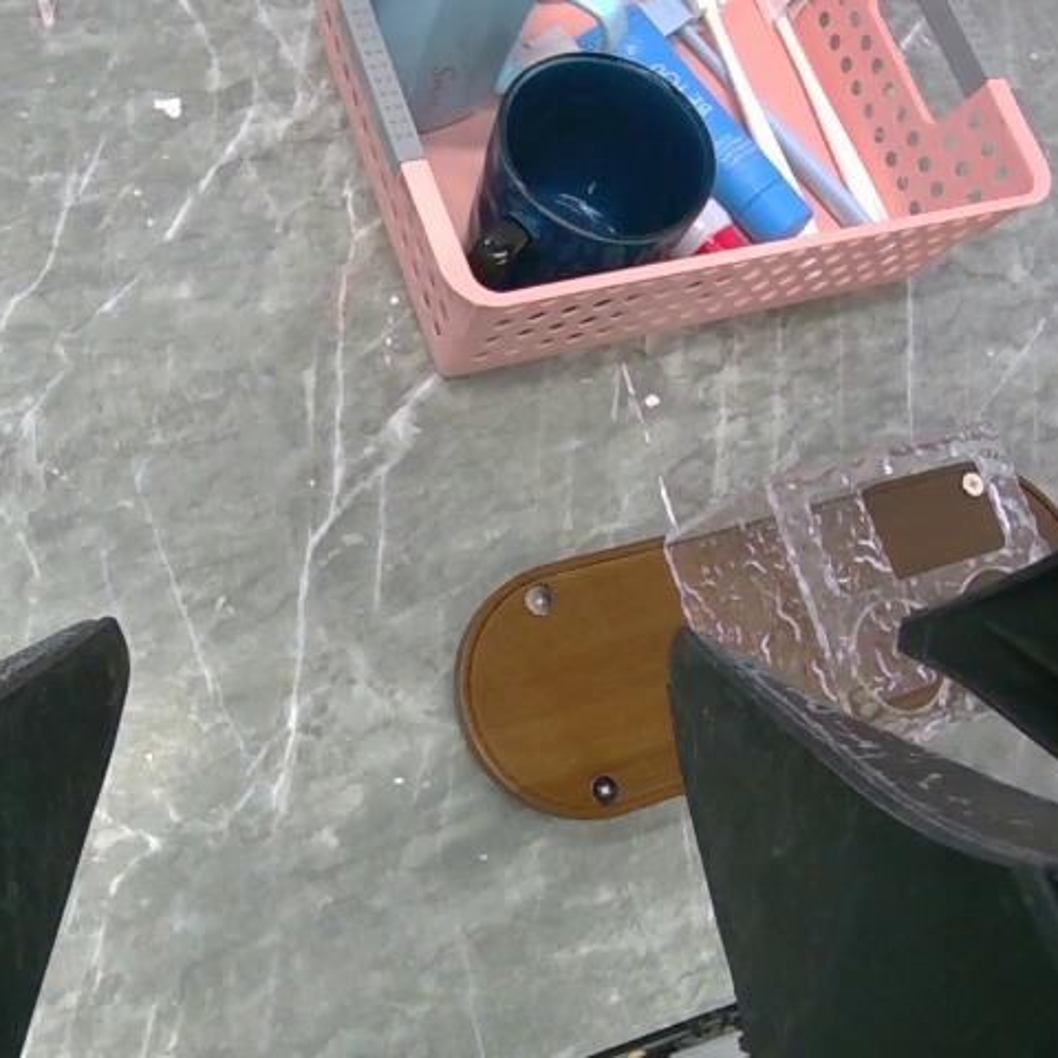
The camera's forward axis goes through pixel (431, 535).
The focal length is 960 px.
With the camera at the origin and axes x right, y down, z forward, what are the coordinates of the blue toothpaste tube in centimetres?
(15.6, -16.3, 45.8)
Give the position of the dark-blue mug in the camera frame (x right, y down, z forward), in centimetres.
(7.5, -17.1, 41.9)
